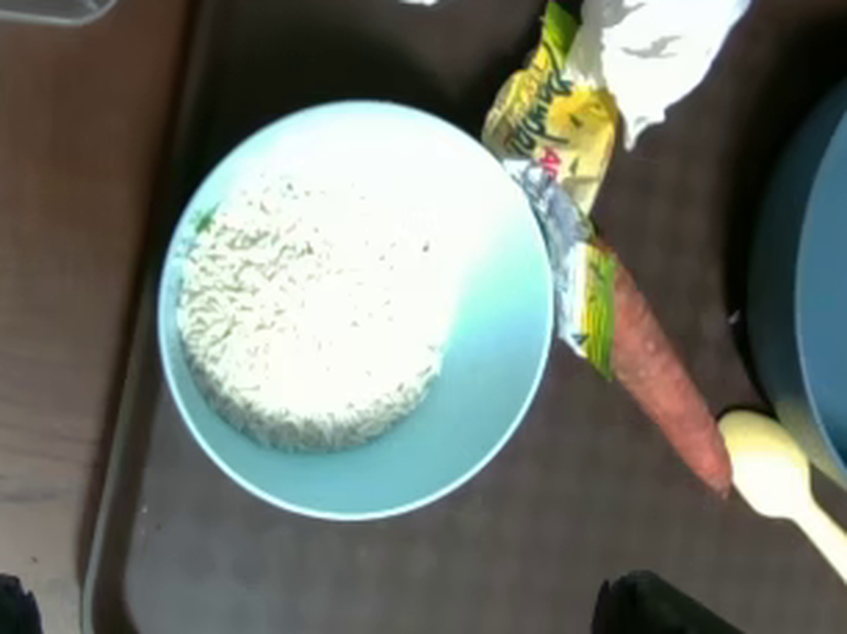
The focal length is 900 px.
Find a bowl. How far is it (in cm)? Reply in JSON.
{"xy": [388, 477], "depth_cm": 27.8}
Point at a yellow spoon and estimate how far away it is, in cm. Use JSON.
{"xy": [768, 463], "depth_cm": 34.6}
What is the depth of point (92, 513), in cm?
28.5
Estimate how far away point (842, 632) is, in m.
0.380
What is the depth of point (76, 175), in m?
0.277
